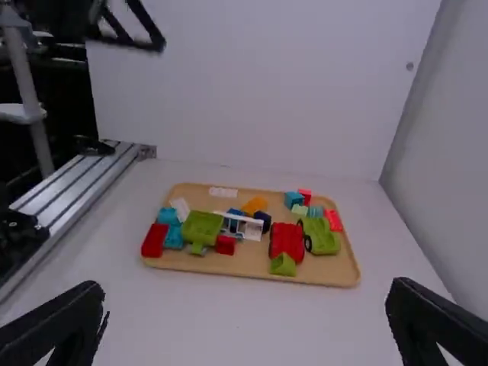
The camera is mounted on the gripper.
Select the object that is smaller in real life: the green block near (284, 266) or the green car near (321, 242). -> the green block
The red block near (151, 249): which way does the red car near (285, 235) have to move to get there, right or left? -> left
Toward the red block near (151, 249): must the green block near (284, 266) shift left or right in the frame? -> left
Taking the green car near (321, 242) as reference, does the red block near (151, 249) lie to the right or left of it in the picture? -> left
